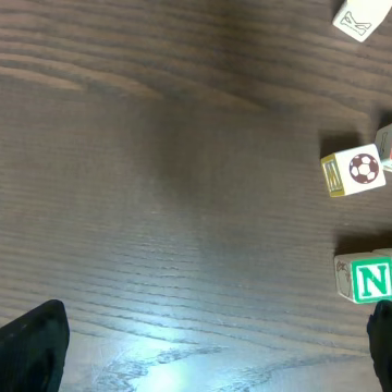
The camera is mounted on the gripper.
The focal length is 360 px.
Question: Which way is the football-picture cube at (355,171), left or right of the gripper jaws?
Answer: Right

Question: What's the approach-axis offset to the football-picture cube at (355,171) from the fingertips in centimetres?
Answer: 15.3 cm

